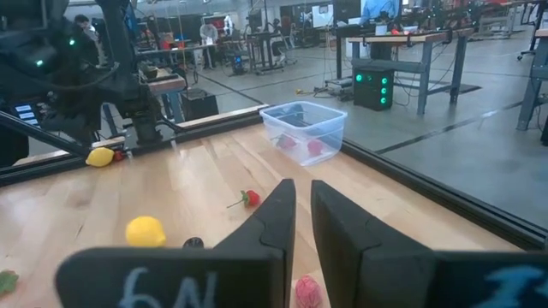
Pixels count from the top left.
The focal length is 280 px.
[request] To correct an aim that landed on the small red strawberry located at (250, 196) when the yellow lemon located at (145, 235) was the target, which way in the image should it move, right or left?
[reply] left
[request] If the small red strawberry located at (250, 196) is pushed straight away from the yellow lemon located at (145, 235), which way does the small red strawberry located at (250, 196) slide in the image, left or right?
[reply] right
